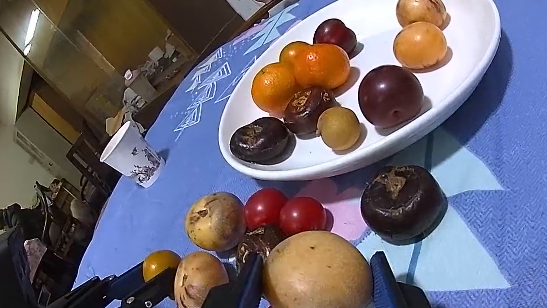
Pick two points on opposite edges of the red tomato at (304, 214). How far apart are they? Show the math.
Physical size ≈ 2.7 cm
Endpoints: (279, 219), (325, 210)
Size in pixels = √((325 - 279)² + (219 - 210)²) = 47 px
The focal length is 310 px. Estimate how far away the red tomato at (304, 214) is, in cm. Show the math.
Depth = focal length × physical size / size in pixels = 310 × 2.7 / 47 = 17.8 cm
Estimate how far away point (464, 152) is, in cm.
16.0
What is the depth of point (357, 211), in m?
0.180
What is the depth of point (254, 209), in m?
0.193
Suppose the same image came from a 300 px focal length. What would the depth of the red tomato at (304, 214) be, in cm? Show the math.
Depth = focal length × physical size / size in pixels = 300 × 2.7 / 47 = 17.2 cm
